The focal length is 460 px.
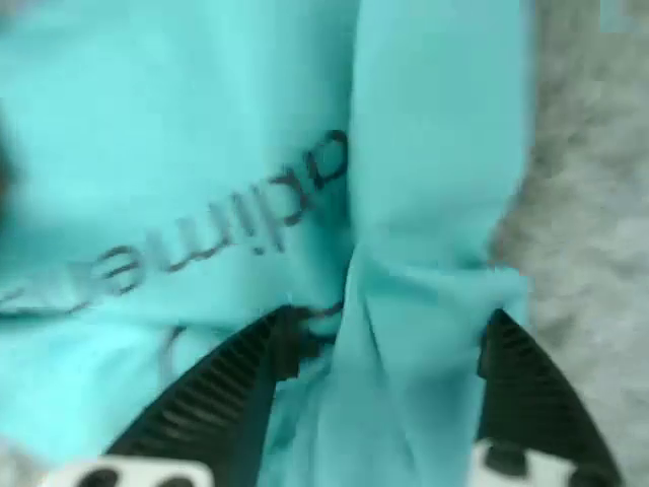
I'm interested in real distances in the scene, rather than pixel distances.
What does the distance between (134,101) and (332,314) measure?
7.9cm

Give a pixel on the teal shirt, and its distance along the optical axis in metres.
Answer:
(203, 151), 0.125 metres

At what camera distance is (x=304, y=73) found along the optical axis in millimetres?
114

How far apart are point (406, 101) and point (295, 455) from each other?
99 millimetres

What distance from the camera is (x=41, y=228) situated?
0.136m

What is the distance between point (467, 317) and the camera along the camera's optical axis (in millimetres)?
119

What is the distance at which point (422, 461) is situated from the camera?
12.2cm

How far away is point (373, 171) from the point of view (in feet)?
0.368

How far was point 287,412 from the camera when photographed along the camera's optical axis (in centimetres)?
13.2

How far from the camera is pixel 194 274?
13.7cm

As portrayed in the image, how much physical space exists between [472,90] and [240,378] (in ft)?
0.267

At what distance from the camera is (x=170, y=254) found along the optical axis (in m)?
0.135

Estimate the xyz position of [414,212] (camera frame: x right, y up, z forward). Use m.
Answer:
(0.025, 0.007, 0.116)

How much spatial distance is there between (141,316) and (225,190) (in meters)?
0.049

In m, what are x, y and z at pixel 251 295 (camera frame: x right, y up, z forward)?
(-0.019, -0.016, 0.137)
